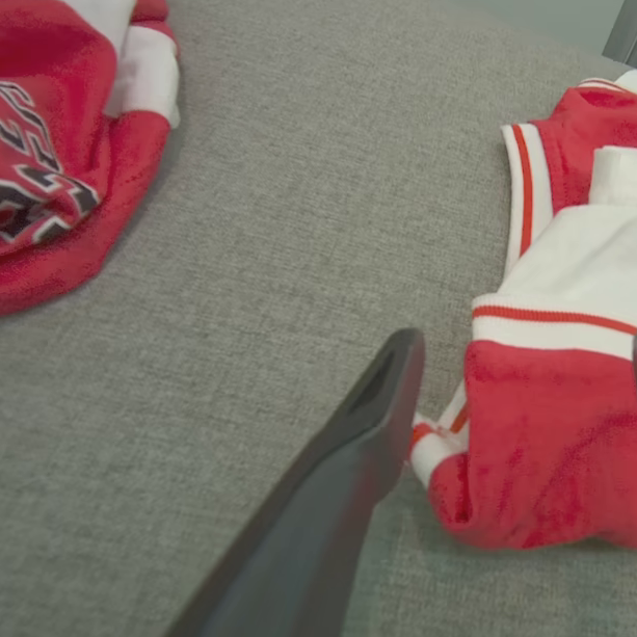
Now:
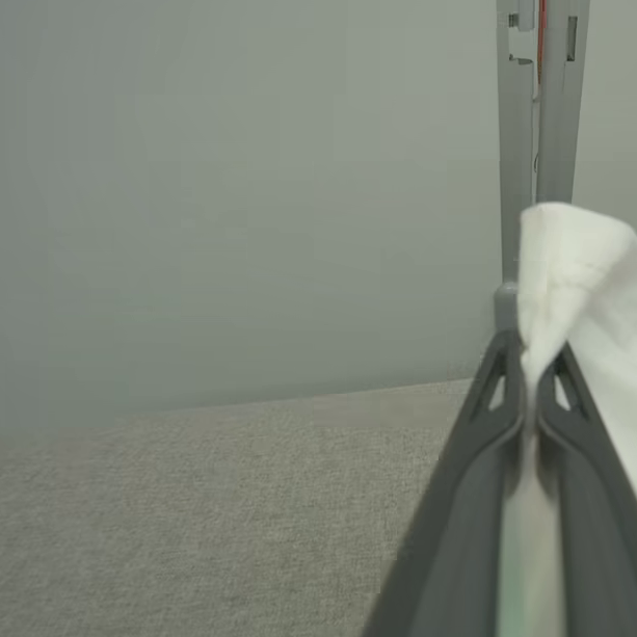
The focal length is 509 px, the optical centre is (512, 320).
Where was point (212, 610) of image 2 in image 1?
[437, 27]
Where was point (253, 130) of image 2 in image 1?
out of view
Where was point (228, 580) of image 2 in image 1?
[444, 22]
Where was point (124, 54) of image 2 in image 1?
out of view
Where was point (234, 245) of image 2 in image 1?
out of view
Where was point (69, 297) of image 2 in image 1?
out of view
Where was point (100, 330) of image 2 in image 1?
out of view
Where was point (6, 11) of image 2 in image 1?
out of view
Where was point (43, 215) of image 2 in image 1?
out of view
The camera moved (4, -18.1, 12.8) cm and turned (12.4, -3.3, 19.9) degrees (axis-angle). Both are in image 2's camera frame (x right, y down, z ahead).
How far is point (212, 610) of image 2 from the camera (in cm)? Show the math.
In image 1: (437, 27)
Lens distortion: too large to triangulate
Estimated depth ≈ 17.6 cm
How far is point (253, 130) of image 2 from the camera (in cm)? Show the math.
In image 1: out of view, so can't triangulate
Estimated depth ≈ 42.1 cm
